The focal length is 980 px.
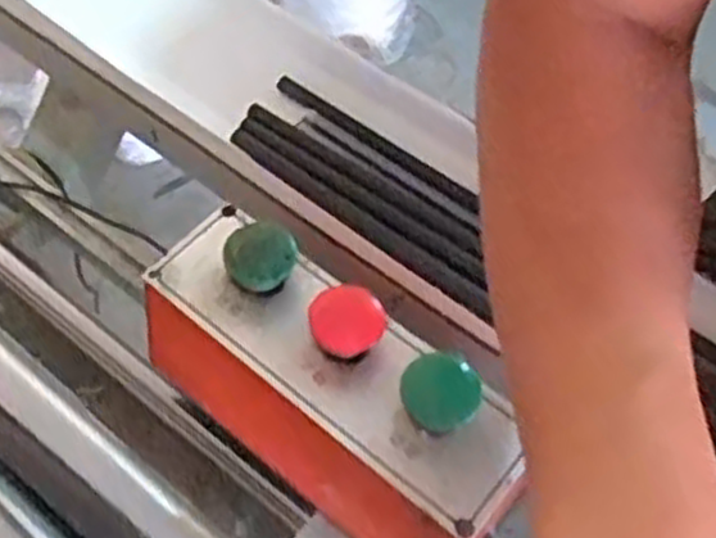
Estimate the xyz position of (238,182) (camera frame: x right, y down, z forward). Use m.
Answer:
(-0.083, -0.060, 0.673)

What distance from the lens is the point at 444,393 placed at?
0.517m

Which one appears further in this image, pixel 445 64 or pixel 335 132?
pixel 445 64

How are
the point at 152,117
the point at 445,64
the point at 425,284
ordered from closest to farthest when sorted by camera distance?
the point at 425,284 < the point at 152,117 < the point at 445,64

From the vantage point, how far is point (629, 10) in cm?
36.5

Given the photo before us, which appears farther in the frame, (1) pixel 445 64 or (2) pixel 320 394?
(1) pixel 445 64

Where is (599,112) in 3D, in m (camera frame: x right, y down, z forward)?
(0.090, -0.059, 0.365)

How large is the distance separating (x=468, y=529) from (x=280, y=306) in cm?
14.9

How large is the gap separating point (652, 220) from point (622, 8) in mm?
80

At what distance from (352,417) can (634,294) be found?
7.63 inches

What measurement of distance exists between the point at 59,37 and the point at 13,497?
14.30 inches

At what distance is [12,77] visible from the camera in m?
1.683

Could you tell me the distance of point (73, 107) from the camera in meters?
0.845

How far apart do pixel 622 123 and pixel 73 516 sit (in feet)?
0.914

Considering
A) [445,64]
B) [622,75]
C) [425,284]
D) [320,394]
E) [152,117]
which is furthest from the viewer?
[445,64]

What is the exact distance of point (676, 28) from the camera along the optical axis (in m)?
0.381

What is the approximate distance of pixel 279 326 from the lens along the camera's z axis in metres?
0.526

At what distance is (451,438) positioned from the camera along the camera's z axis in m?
0.498

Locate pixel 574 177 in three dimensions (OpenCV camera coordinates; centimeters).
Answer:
(7.9, -3.4, 36.2)

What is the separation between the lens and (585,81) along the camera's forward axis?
1.197ft

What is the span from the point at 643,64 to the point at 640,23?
1.6 centimetres

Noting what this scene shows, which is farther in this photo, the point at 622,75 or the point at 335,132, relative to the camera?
the point at 335,132

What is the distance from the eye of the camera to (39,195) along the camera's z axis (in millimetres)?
780
